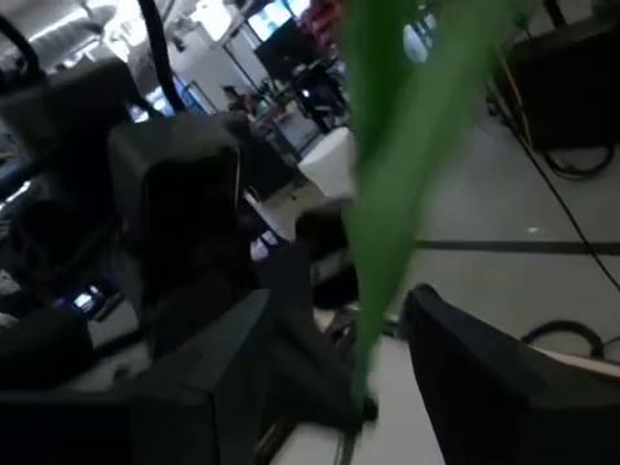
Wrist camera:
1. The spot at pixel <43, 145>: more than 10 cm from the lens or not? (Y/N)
Y
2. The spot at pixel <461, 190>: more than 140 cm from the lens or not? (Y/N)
Y
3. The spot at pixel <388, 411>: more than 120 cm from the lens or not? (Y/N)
N
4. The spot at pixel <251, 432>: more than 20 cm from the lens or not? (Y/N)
N
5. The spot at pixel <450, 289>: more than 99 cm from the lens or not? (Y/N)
Y
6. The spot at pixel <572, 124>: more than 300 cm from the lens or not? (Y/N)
N
